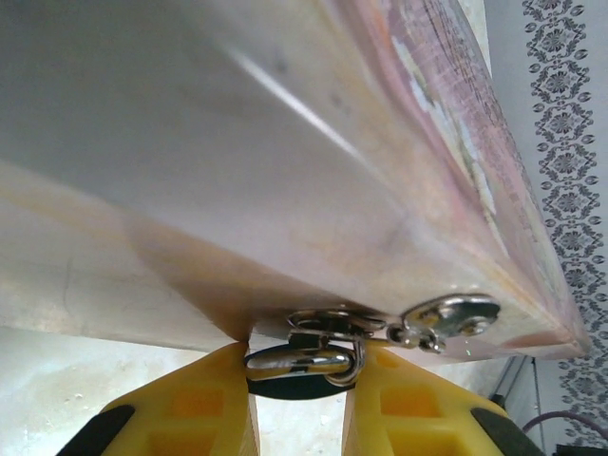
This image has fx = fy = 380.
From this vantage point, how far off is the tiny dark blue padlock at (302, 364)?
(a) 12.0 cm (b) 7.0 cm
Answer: b
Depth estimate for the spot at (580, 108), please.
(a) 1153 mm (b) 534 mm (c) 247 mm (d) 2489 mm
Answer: b
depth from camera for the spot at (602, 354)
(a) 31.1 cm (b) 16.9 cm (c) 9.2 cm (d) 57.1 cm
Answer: d
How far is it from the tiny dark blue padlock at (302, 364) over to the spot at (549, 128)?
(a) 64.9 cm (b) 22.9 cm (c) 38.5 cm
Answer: a
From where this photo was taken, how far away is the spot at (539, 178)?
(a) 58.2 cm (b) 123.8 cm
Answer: a
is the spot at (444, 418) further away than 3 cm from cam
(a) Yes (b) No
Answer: a
